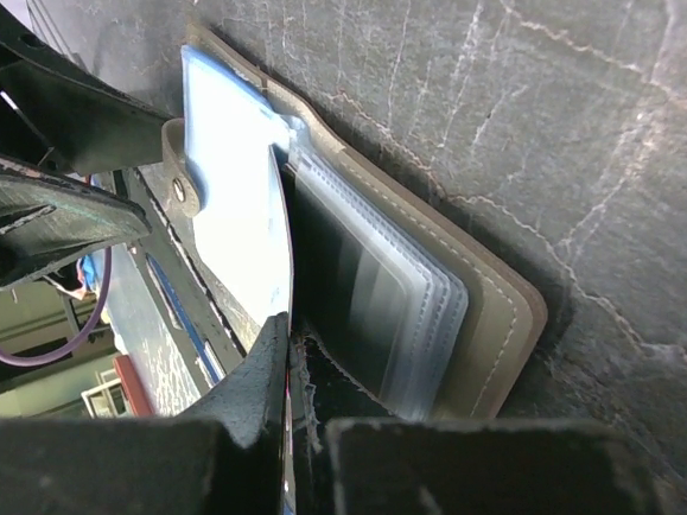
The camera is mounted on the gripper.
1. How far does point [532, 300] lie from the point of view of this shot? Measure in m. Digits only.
0.092
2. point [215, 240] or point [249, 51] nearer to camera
point [249, 51]
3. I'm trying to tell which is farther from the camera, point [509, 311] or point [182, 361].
point [182, 361]
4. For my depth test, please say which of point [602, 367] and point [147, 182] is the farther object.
point [147, 182]
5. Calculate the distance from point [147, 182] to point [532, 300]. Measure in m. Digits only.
0.296
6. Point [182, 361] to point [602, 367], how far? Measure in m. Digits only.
0.352
